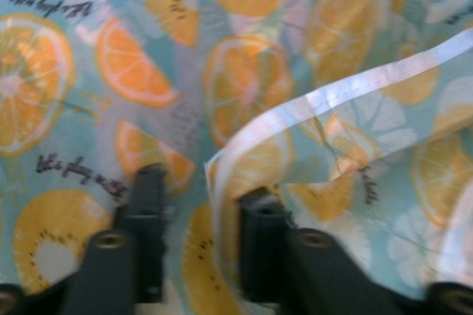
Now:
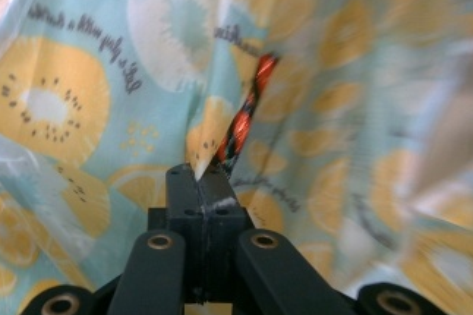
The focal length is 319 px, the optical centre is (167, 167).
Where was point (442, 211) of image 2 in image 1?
out of view
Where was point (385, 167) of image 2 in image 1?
out of view
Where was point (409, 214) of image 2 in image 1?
out of view
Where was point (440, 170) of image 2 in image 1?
out of view
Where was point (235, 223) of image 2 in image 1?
on the gripper
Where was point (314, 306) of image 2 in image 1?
on the gripper
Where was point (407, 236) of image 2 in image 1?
out of view
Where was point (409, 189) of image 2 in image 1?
out of view
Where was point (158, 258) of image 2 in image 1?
on the gripper
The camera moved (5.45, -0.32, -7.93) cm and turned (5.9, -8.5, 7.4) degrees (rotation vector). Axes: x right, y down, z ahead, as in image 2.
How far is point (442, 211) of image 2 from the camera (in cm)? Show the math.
In image 1: out of view, so can't triangulate
Depth ~ 20.3 cm
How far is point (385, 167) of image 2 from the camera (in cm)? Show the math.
In image 1: out of view, so can't triangulate
Depth ~ 21.6 cm
